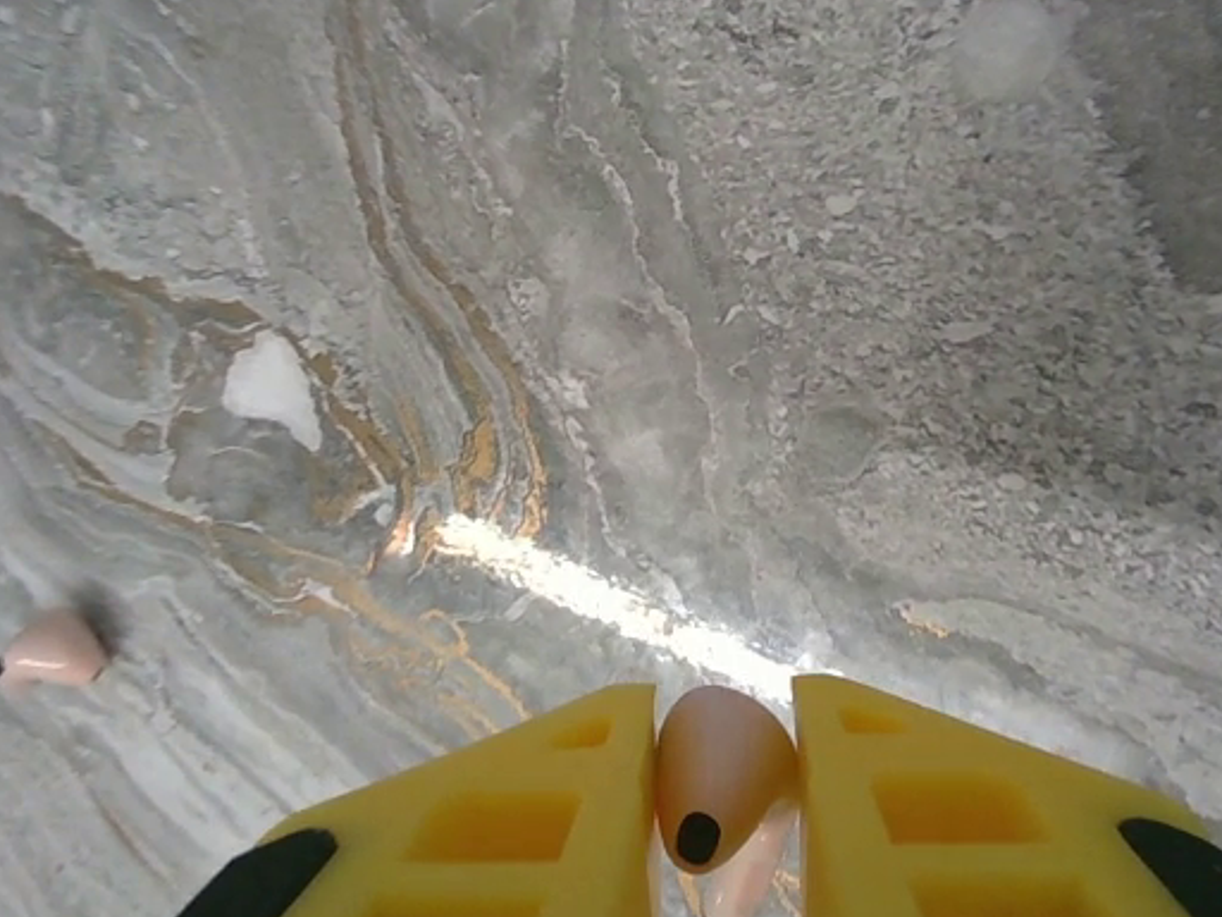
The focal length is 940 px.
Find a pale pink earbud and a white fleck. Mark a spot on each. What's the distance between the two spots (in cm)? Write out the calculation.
Pale pink earbud: at (56, 650), depth ≈ 17.7 cm
White fleck: at (268, 388), depth ≈ 15.9 cm
Gap across the image ≈ 7.1 cm
Depth gap = 17.7 − 15.9 = 1.8 cm
Straight-line distance = √(gap across the image² + depth gap²) = √(7.1² + 1.8²) = 7.3 cm
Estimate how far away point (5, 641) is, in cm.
19.6
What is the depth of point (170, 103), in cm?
15.5
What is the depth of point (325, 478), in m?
0.159
